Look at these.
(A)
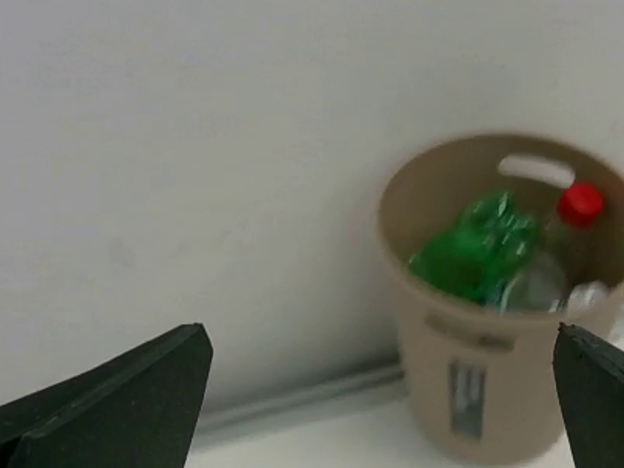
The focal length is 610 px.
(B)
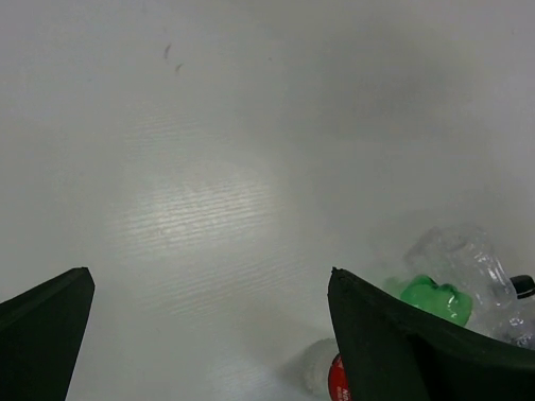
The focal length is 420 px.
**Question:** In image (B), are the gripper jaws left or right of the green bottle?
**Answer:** left

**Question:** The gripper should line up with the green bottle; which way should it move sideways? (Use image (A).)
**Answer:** right

